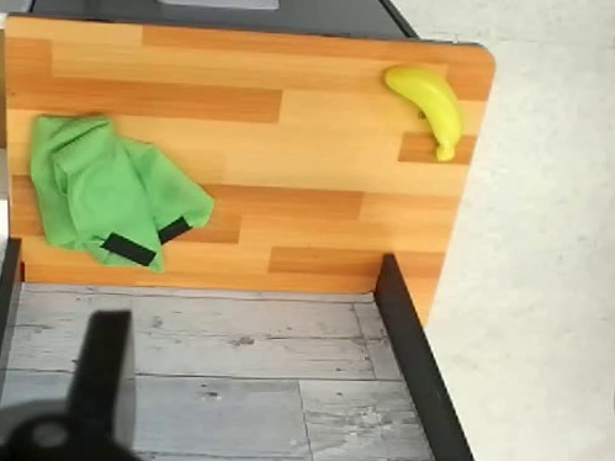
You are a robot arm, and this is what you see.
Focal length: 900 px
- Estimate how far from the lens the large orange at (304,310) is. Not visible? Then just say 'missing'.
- missing
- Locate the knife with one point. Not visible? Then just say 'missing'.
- missing
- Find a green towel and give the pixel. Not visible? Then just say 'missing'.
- (110,189)
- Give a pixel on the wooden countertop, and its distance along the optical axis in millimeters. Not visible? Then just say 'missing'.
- (330,116), 736 mm
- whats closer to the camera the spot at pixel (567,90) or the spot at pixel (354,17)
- the spot at pixel (354,17)
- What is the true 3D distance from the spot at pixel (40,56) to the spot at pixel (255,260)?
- roughly 252 mm
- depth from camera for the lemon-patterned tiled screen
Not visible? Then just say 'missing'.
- missing
